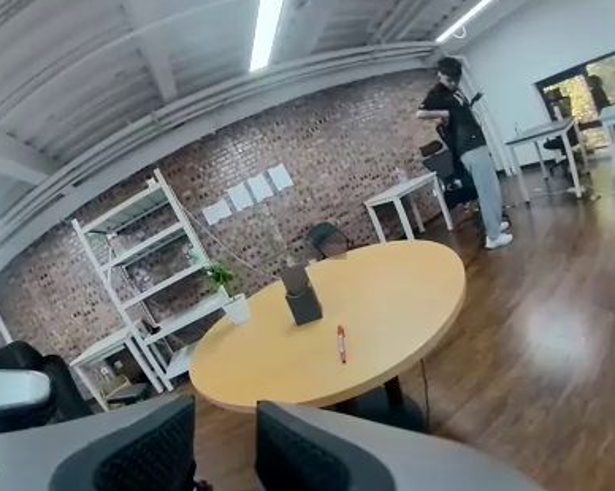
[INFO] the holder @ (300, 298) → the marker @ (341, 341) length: 0.18 metres
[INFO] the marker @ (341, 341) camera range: 0.50 metres
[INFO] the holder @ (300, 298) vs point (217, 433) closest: the holder @ (300, 298)
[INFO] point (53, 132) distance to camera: 1.30 metres
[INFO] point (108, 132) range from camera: 1.91 metres
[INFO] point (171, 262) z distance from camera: 2.25 metres
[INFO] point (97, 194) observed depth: 1.93 metres
